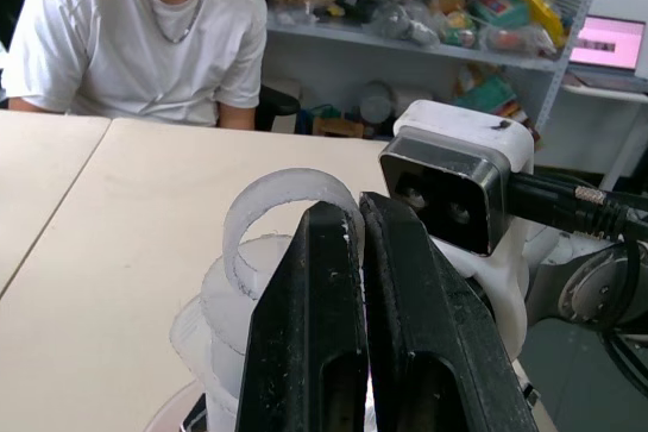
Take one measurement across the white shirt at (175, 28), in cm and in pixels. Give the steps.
Physical span ≈ 41.7 cm
Edges: (23, 11), (265, 38)
Apparent span = √((265 - 23)² + (38 - 11)²) = 244 px
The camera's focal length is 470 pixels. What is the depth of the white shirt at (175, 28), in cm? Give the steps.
Distance = focal length · physical span / apparent span = 470 · 41.7 / 244 = 80.3 cm
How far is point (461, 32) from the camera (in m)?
1.52
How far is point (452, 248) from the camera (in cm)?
16.7
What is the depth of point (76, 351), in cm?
30.8
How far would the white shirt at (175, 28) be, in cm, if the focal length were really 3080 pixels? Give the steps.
Distance = focal length · physical span / apparent span = 3080 · 41.7 / 244 = 526.4 cm
